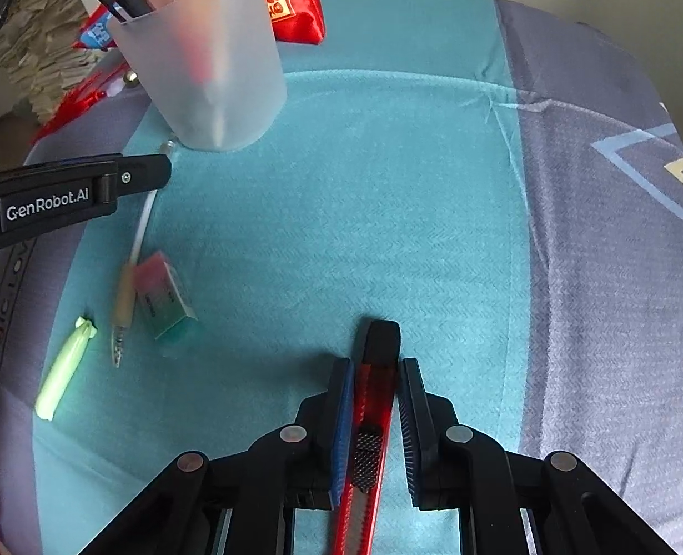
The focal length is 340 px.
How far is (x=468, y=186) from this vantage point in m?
0.15

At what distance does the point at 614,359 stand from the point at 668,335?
0.142ft

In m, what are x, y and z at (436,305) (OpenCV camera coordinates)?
(0.038, 0.011, 0.132)

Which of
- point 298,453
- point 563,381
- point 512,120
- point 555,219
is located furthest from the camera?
point 512,120

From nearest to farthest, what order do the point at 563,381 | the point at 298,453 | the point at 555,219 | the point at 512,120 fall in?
the point at 298,453 < the point at 563,381 < the point at 555,219 < the point at 512,120

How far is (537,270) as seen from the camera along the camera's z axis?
0.431 ft

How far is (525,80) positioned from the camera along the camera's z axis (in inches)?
6.79

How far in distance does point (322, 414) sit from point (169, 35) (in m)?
0.15

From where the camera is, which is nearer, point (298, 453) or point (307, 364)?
point (298, 453)

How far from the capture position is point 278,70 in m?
0.16

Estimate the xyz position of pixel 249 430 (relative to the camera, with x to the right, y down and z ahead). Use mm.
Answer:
(-37, 60, 123)

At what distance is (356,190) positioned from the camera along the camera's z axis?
155 mm

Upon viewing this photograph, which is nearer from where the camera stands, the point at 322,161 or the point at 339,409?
the point at 339,409

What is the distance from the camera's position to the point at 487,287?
13.2 cm

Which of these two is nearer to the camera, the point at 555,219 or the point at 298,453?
the point at 298,453

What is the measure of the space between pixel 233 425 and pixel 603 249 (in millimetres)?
186

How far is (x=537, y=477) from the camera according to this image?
0.06 metres

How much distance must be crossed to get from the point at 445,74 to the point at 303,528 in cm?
24.7

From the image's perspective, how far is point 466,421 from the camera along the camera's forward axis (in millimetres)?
115

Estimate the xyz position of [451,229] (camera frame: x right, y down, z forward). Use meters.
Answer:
(0.048, -0.021, 0.143)

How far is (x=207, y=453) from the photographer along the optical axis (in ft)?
0.39

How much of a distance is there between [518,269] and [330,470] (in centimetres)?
11.3

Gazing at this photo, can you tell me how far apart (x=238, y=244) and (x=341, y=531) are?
0.13m
